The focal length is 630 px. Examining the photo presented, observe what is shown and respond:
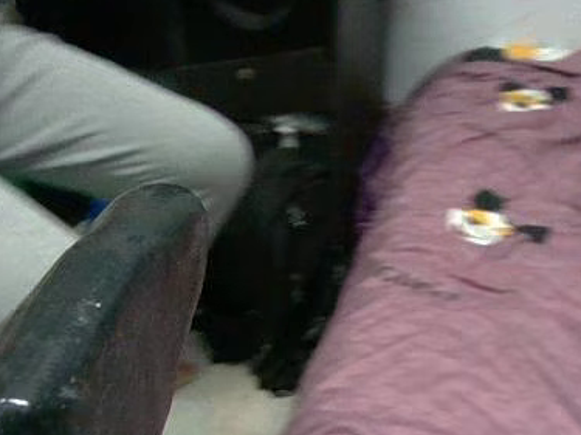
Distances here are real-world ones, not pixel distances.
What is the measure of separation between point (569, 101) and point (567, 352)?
1.942 ft

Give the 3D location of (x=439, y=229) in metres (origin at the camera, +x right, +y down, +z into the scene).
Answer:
(0.188, 0.015, 0.789)

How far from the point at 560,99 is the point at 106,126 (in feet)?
2.418

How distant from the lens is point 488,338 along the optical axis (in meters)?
0.628

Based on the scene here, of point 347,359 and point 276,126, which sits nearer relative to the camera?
point 347,359

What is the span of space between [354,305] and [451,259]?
135 millimetres

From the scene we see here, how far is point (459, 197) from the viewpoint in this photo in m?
0.843

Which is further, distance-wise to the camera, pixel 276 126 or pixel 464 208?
pixel 276 126

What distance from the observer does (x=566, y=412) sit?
54.3cm

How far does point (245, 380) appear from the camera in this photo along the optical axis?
1.131m

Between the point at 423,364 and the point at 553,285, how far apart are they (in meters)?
0.197

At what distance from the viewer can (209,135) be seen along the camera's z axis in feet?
2.778

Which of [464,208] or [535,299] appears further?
[464,208]

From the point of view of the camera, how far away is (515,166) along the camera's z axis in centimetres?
89.9

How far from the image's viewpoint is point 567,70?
3.685ft

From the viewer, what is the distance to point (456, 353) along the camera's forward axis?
61.2 cm

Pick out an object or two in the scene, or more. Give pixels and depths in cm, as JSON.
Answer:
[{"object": "black bag", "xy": [276, 265], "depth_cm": 100.9}]

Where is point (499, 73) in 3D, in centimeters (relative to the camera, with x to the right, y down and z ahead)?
(39.2, -27.2, 114.5)
